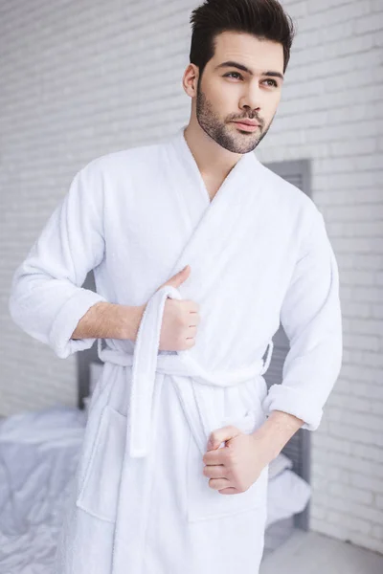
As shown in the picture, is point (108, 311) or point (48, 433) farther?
point (48, 433)

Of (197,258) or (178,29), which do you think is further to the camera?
(178,29)

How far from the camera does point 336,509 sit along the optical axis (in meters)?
2.70

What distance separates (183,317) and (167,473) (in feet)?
1.09

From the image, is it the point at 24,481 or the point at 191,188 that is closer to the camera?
the point at 191,188

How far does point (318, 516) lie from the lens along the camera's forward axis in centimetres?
276

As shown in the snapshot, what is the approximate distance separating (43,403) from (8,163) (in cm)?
194

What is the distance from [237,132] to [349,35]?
1745 millimetres

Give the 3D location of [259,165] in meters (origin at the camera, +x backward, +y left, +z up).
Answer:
(-1.25, -0.16, 0.28)

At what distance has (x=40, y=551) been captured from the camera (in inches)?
95.0

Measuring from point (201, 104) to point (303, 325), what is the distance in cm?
52

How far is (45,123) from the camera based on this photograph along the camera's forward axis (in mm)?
4051

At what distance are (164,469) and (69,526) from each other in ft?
0.77

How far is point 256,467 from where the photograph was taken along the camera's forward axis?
3.47 feet

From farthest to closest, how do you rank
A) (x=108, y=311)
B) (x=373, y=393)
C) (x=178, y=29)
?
(x=178, y=29), (x=373, y=393), (x=108, y=311)

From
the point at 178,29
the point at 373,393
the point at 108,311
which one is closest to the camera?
the point at 108,311

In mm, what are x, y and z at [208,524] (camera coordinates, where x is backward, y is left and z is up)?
(-1099, -34, -480)

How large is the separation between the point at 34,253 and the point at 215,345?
0.42 meters

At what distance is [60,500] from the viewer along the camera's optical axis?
2732 mm

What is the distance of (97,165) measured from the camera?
46.4 inches

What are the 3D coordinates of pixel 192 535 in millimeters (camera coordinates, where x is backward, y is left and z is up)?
(-1082, -3, -493)

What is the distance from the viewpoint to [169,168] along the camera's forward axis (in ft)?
3.94

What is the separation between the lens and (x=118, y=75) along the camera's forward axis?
138 inches
